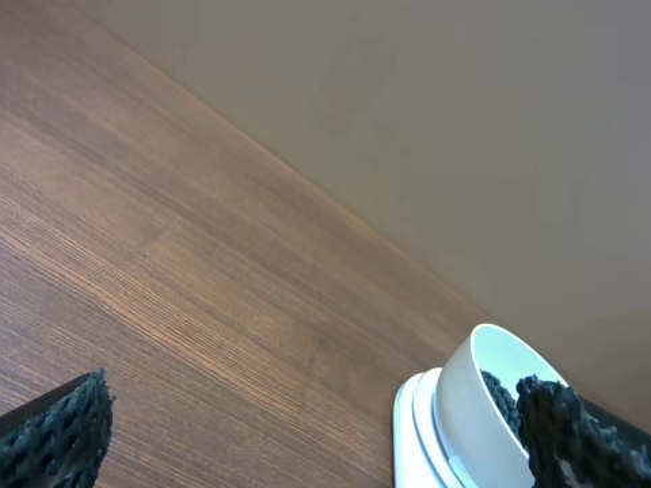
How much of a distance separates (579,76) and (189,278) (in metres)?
0.503

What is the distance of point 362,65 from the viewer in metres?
0.548

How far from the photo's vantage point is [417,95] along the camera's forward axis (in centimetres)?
55.6

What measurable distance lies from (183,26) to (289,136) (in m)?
0.187

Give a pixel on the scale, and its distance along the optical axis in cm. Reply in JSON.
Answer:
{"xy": [412, 441], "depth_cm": 33.1}

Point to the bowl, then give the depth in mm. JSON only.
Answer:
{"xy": [480, 415], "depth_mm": 289}

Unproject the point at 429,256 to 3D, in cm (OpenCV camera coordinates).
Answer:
(15.6, 1.9, 66.3)

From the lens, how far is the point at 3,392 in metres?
0.210

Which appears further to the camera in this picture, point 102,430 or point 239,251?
point 239,251

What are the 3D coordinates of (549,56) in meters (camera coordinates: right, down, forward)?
(0.265, -0.222, 0.516)

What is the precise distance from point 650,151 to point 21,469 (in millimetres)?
682

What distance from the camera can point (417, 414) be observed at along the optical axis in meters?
0.345

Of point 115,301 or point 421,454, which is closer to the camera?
point 115,301

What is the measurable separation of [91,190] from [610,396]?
838 mm

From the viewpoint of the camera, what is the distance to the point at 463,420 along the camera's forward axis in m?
0.301

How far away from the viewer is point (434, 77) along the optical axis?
1.786 ft

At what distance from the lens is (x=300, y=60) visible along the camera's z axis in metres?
0.553

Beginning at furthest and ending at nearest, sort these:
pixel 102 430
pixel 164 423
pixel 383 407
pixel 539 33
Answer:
pixel 539 33 → pixel 383 407 → pixel 164 423 → pixel 102 430

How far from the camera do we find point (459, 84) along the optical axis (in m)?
0.544
